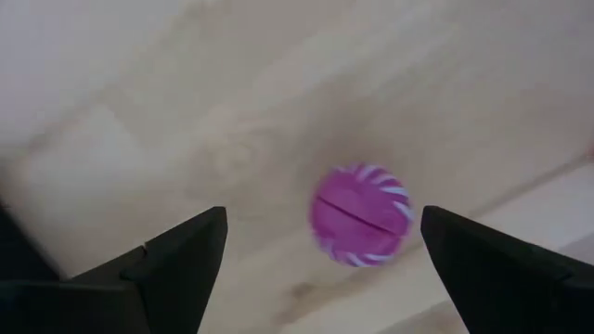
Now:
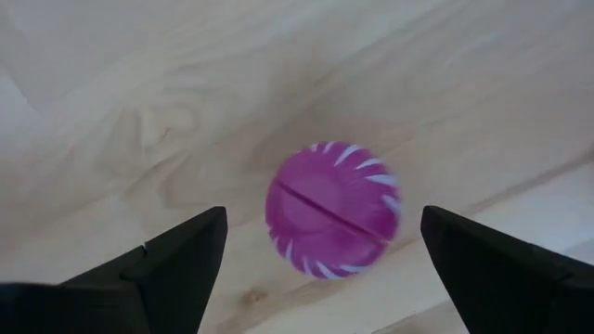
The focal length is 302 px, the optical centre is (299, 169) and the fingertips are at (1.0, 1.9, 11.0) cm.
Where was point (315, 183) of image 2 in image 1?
[343, 195]
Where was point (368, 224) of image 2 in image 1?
[384, 224]
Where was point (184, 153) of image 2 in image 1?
[247, 179]
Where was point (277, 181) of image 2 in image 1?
[316, 195]
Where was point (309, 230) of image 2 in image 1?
[341, 230]
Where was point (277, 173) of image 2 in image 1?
[316, 190]
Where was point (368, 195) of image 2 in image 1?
[382, 202]
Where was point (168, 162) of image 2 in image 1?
[236, 187]
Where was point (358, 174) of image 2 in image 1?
[375, 187]
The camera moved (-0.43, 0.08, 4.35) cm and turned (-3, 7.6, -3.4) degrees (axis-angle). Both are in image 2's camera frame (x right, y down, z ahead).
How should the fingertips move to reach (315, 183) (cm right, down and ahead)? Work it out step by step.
Match in image 1: (343, 195)
Lens distortion: small, but there's too little parallax to triangulate reliably
Depth ~ 10.8 cm
Right of the camera = (x - centre x) * depth / focal length = (315 - 299) * 10.8 / 302 = 0.6 cm
Down from the camera = (y - centre y) * depth / focal length = (183 - 169) * 10.8 / 302 = 0.5 cm
From the fingertips = (right, down, depth) - fingertips = (0.6, 0.5, 10.8) - (1.0, 1.9, 11.0) = (-0.4, -1.4, -0.2) cm
Would the fingertips close on that exact spot? maybe
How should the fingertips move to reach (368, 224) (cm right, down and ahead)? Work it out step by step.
Match in image 1: (384, 224)
Lens distortion: small
With the camera's turn undone = (384, 224) rotated by (3, -7.6, 3.4) degrees = (339, 210)
Disparity in x = 339 - 368 = -29 px
Pixels from centre = 339 - 299 = 40 px
Depth = (focal length * move right - pixels from centre * move ahead) / disparity = (302 * (-0.43) - 40 * 4.35) / (-29) = (-129.86 - 174) / (-29) = -303.86 / (-29) = 10.5 cm
Right of the camera = (x - centre x) * depth / focal length = (368 - 299) * 10.5 / 302 = 2.4 cm
Down from the camera = (y - centre y) * depth / focal length = (224 - 169) * 10.5 / 302 = 1.9 cm
From the fingertips = (right, down, depth) - fingertips = (2.4, 1.9, 10.5) - (1.0, 1.9, 11.0) = (1.4, 0.0, -0.5) cm
Would the fingertips close on that exact spot? yes
